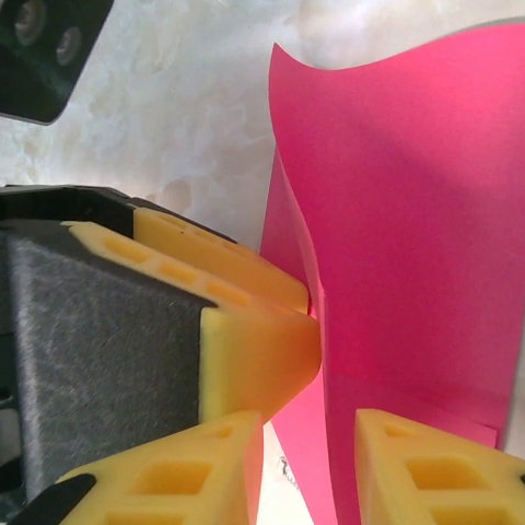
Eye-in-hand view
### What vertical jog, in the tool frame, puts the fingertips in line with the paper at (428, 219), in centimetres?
Move the gripper 3 cm up.

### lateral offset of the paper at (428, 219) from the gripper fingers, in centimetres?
About 3 cm right, I think.

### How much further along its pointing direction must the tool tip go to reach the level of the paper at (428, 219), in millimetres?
Estimated 46 mm.

